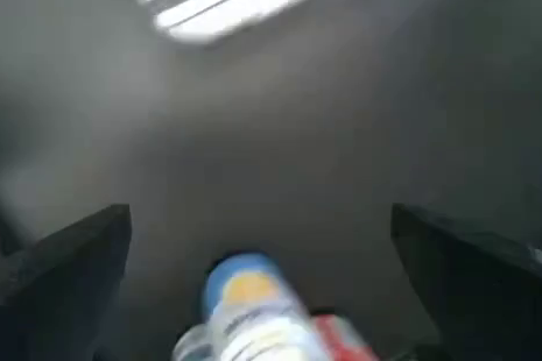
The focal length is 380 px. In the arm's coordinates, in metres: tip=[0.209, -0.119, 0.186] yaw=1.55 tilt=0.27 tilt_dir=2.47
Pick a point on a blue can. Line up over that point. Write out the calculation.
Blue can: pixel (246, 296)
Spot straight below the gripper: (200, 147)
Error right in the image ≈ 0.019 m
Error up in the image ≈ -0.084 m
Image right, in the arm's axes = (cos(yaw), sin(yaw)) = (cos(1.55), sin(1.55)) = (0.021, 1.000)
Image up, in the arm's axes = (-sin(yaw), cos(yaw)) = (-1.000, 0.021)
Move = error right * image right + error up * image up = 0.019 * (0.021, 1.000) + (-0.084) * (-1.000, 0.021) = (0.084, 0.017) m
Target = tip + move = (0.209, -0.119) + (0.084, 0.017) = (0.293, -0.102) m
Distance to move = sqrt(0.084^2 + 0.017^2) = 0.086 m
Lined up to begin with (within 0.02 m)? 0.086 >= 0.02, so no
